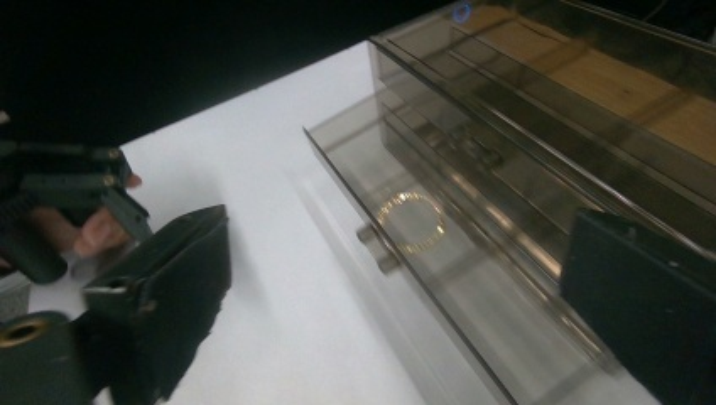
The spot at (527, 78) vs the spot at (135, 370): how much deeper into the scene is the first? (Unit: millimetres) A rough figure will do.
About 185 millimetres.
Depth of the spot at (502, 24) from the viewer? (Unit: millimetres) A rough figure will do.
About 296 millimetres.
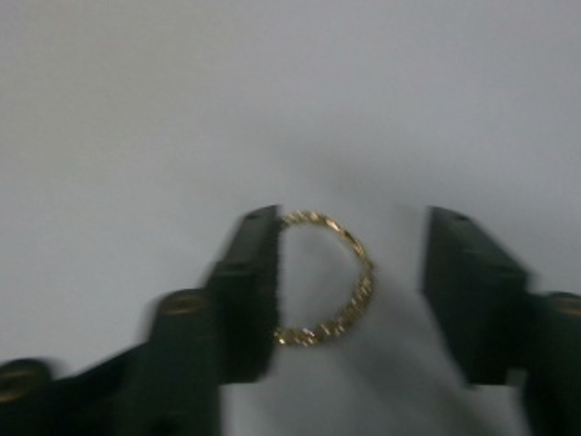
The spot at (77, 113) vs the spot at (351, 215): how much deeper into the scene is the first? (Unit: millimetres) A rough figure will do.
About 43 millimetres.
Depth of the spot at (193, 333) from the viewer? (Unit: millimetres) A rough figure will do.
About 61 millimetres.
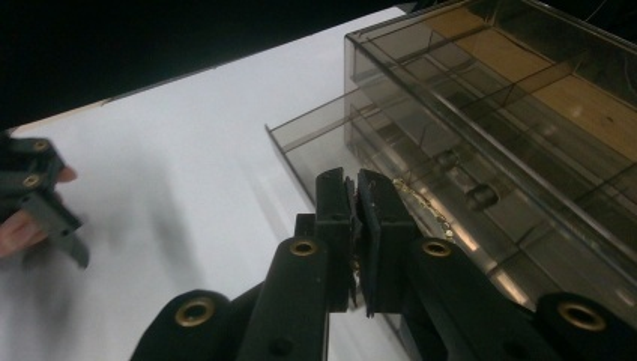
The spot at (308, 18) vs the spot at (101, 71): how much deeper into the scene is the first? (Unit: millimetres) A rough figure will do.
About 68 millimetres.
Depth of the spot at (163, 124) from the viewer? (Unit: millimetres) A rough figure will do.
About 328 millimetres.
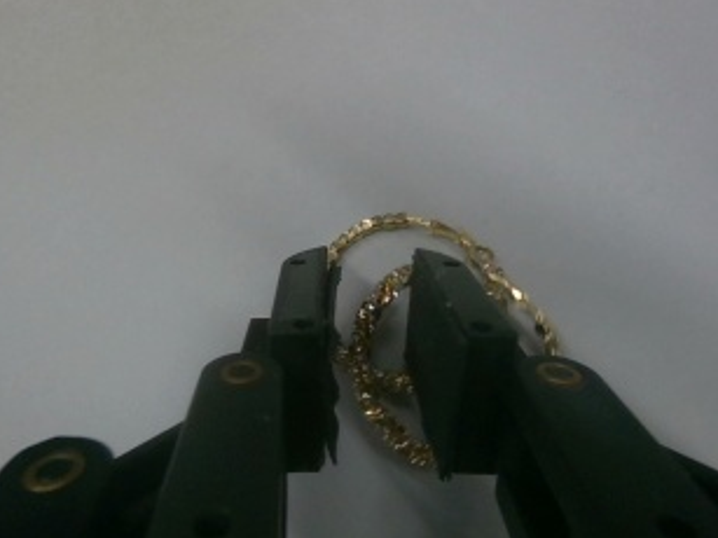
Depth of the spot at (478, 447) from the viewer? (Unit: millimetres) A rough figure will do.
About 77 millimetres.
